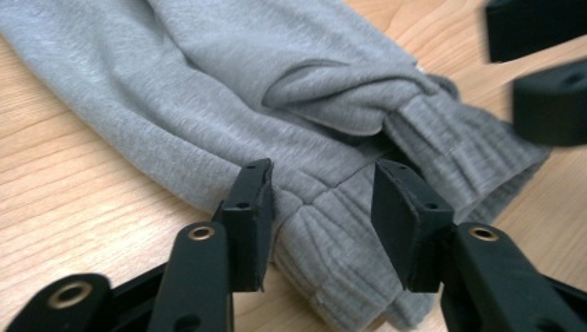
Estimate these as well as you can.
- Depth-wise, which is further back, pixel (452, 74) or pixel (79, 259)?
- Pixel (452, 74), by depth.
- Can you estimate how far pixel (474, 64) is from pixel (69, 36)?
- My estimate is 0.273 m.
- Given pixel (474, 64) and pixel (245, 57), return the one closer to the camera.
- Pixel (245, 57), it seems.
